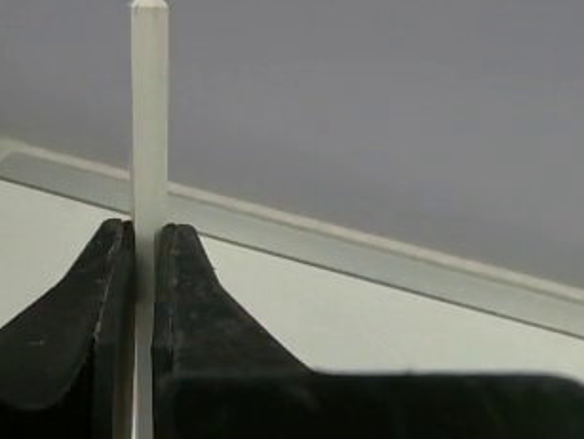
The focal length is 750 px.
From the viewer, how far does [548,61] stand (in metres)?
0.344

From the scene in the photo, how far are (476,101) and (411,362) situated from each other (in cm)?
14.5

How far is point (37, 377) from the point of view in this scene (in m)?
0.074

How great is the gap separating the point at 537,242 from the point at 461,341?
7.4 centimetres

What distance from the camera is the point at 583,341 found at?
450 millimetres

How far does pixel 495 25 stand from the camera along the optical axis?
0.333m

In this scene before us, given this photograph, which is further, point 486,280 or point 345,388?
point 486,280

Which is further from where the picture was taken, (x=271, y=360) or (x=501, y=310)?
(x=501, y=310)

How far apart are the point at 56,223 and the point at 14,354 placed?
0.372 m

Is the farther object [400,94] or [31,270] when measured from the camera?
[31,270]

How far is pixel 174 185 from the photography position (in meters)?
0.479

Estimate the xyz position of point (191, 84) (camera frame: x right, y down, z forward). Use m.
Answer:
(-0.055, -0.074, 0.402)

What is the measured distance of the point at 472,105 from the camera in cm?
37.6

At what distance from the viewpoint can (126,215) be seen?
1.476ft

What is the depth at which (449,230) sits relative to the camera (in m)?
0.462

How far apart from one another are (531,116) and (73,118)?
0.260 m

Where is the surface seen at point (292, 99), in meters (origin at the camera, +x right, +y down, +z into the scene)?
(-0.001, -0.064, 0.397)

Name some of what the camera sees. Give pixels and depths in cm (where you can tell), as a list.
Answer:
- metal rail (425,265): 47.2 cm
- white stick (149,103)
